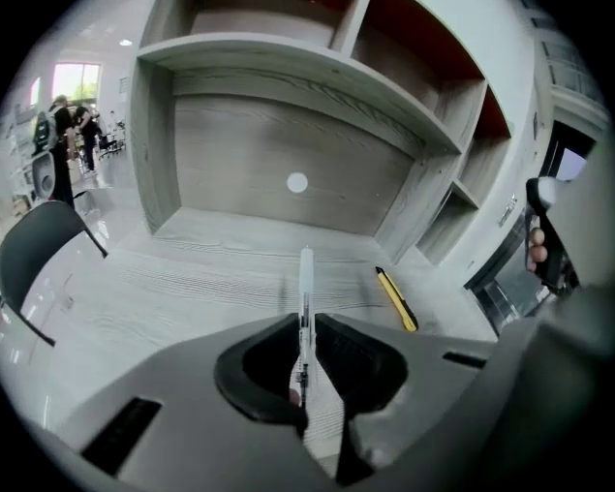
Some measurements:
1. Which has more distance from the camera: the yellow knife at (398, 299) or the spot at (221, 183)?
the spot at (221, 183)
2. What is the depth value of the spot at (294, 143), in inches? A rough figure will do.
about 11in
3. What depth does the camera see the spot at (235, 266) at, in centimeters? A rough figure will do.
about 24cm
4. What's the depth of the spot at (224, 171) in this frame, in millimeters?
about 293mm
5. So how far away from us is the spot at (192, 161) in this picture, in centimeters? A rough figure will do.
about 26cm
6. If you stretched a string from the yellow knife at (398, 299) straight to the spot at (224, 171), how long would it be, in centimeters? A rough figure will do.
about 48cm
